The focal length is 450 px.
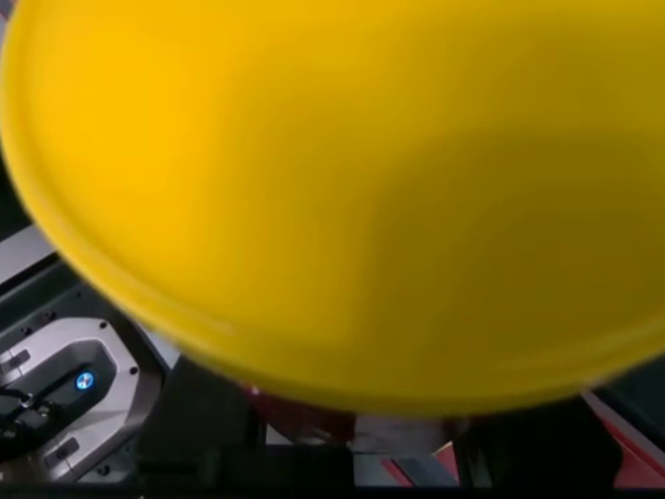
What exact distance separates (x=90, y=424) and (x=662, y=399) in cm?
39.9

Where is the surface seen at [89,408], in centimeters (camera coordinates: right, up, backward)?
(-21.7, -14.1, -39.3)

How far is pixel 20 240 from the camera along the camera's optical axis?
0.453 metres

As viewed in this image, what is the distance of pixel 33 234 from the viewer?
45.8cm

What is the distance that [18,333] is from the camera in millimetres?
424

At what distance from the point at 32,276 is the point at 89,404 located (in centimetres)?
14.7

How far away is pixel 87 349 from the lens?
0.417 m

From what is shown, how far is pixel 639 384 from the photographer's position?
20.7cm

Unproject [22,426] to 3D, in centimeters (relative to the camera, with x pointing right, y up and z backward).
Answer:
(-26.2, -14.9, -36.9)

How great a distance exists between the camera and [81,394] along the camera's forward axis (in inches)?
15.91

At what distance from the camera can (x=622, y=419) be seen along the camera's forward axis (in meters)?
0.205

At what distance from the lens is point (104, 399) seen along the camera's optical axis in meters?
0.389

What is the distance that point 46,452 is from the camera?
0.361 m

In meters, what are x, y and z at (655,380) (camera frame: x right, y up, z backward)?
(0.142, -0.058, -0.207)
